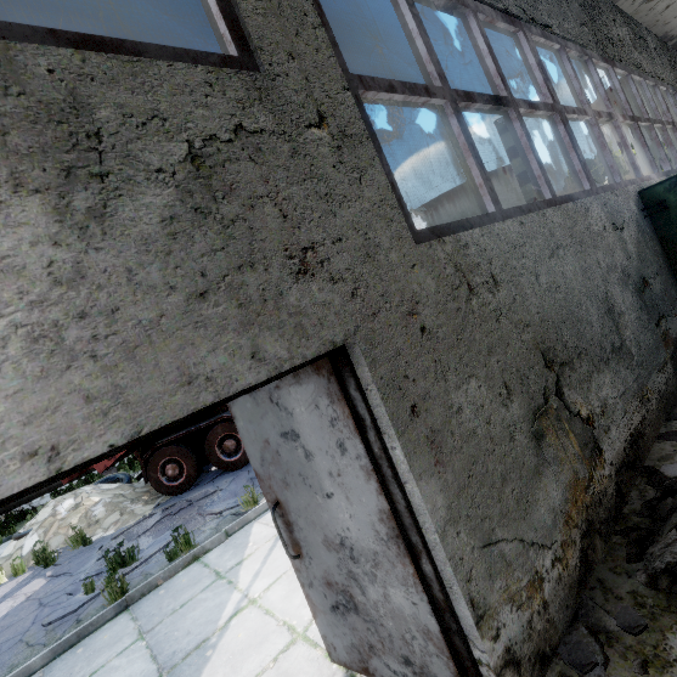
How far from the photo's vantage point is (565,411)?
321 centimetres

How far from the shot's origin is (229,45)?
2.12 meters

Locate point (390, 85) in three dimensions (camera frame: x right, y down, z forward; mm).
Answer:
(392, -1928, 2914)

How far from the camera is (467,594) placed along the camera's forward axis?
6.99 feet

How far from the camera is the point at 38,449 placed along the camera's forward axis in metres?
1.19

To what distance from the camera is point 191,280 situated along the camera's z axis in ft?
5.28

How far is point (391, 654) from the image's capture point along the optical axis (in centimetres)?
254

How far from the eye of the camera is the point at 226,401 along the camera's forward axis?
1687mm

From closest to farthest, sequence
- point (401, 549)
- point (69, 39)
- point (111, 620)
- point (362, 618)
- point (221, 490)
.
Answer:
1. point (69, 39)
2. point (401, 549)
3. point (362, 618)
4. point (111, 620)
5. point (221, 490)

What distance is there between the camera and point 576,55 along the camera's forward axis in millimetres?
6432

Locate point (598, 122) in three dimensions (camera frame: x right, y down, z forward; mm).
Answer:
(4211, -3528, 6395)

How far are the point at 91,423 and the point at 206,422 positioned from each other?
921 cm

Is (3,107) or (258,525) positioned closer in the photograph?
(3,107)

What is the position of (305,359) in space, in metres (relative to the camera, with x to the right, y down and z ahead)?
(-0.16, 0.10, 1.86)

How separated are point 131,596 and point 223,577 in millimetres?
1436

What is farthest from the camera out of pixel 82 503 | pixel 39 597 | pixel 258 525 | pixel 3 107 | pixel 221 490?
pixel 82 503

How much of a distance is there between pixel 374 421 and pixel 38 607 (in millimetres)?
7952

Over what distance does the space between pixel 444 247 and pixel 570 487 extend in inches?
78.8

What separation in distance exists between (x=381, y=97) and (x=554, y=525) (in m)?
3.29

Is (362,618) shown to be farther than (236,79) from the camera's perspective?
Yes

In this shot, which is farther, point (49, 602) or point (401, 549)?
point (49, 602)

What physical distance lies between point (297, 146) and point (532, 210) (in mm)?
2749

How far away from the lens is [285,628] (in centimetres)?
370
